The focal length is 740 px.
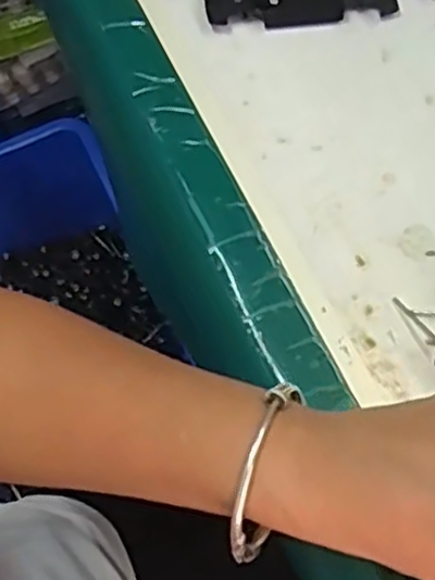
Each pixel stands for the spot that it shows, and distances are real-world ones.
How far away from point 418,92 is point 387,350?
0.17 metres

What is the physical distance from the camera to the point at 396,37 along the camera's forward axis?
453 millimetres

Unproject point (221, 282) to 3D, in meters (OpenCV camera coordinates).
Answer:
(0.002, -0.005, 0.401)

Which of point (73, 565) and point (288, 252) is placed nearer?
point (288, 252)

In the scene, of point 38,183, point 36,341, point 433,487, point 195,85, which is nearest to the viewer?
point 433,487

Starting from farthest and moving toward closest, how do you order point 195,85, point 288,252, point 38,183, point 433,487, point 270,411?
point 38,183 → point 195,85 → point 288,252 → point 270,411 → point 433,487

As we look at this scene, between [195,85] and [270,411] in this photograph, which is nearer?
[270,411]

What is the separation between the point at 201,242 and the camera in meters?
0.41

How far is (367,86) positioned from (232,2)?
0.11 metres

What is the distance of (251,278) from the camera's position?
397 millimetres

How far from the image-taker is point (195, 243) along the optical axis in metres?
0.41

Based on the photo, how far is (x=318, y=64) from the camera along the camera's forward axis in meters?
0.45

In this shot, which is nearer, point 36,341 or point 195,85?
point 36,341

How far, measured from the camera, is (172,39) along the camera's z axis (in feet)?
1.50

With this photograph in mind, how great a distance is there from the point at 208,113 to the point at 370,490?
267 mm

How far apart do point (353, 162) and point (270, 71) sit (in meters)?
0.09

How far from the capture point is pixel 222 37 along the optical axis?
0.46 m

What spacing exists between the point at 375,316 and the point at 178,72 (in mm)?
195

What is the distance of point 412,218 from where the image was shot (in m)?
0.40

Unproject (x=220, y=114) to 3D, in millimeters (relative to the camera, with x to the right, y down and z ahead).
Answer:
(1, -106, 435)

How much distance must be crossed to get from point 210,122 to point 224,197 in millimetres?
53

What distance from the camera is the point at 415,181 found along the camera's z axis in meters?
0.41

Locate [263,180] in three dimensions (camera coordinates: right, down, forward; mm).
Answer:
(26, -63, 417)
